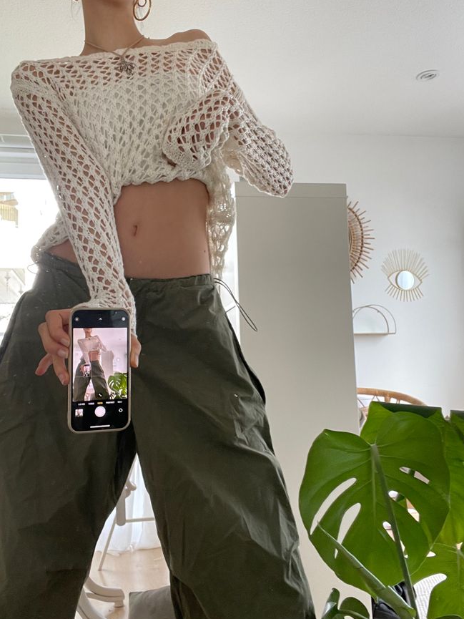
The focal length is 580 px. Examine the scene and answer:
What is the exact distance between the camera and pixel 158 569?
5.60 feet

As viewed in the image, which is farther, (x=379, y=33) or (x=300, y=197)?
(x=379, y=33)

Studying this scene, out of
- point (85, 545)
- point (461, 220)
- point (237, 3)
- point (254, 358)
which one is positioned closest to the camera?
point (85, 545)

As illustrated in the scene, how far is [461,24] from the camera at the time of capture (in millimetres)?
1854

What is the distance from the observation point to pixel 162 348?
523 millimetres

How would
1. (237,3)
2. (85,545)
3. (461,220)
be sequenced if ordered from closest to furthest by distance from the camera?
(85,545) → (237,3) → (461,220)

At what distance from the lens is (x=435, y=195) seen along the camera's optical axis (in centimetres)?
274

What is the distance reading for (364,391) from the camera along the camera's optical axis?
2463 mm

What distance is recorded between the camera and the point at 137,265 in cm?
54

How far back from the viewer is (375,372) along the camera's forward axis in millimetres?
2599

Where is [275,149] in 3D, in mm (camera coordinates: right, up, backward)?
(48, 176, -636)

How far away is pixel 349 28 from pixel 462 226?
129 cm

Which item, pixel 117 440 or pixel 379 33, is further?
pixel 379 33

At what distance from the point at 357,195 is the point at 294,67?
782 mm

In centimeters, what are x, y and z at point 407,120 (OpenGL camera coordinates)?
(78, 84, -256)

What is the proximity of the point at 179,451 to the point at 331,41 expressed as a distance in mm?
1762

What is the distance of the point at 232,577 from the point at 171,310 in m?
0.23

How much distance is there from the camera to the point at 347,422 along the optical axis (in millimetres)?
1053

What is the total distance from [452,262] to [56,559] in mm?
2575

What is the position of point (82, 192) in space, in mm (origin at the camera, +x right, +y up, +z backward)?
(-134, 105, -517)

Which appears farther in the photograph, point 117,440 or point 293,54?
point 293,54

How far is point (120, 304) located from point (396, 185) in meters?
2.45

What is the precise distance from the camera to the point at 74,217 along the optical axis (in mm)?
510
